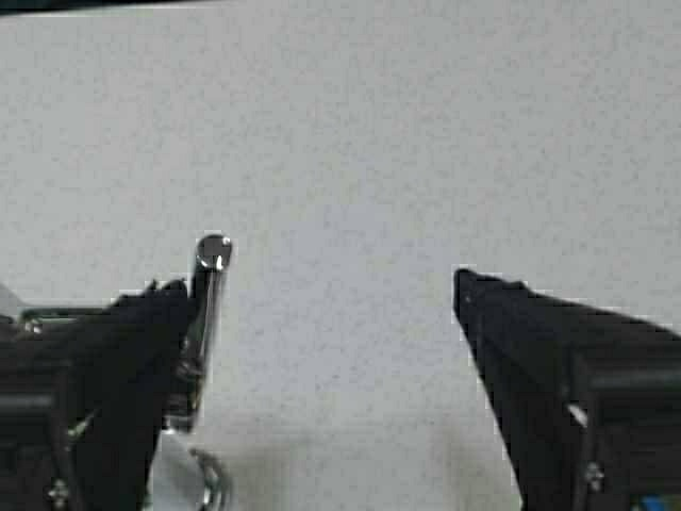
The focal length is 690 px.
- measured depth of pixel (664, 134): 0.439m
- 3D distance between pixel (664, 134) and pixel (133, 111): 0.376m
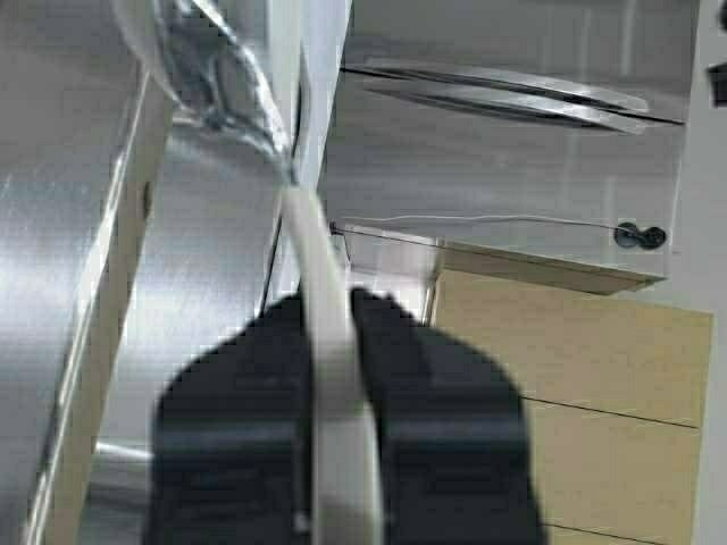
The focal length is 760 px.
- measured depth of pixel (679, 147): 1.324m
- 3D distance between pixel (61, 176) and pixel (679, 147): 1.221m
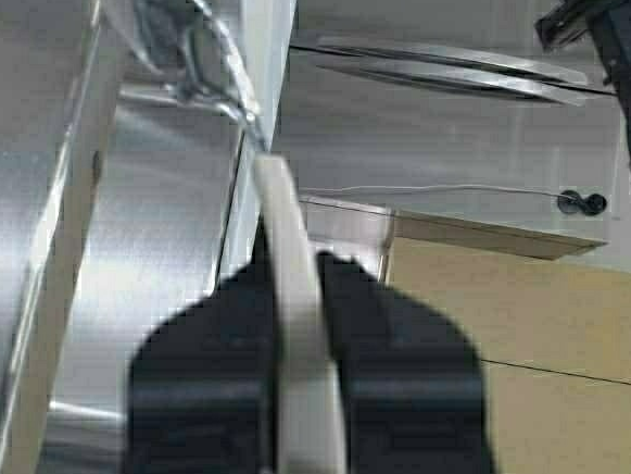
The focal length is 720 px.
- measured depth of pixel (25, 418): 0.331m
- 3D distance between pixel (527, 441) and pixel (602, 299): 0.324m
